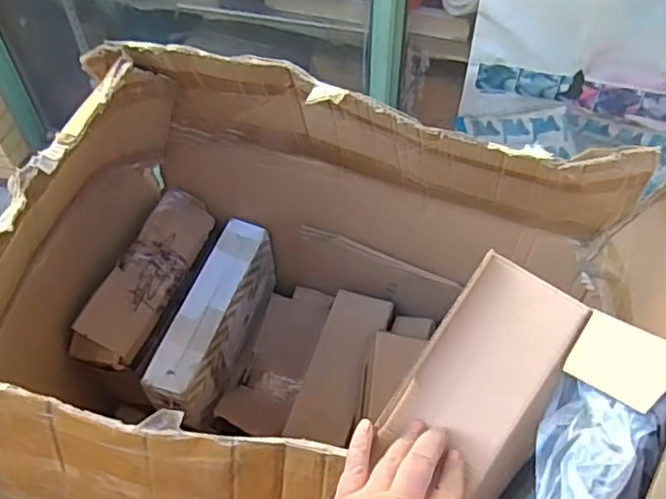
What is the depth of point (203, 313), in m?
1.114
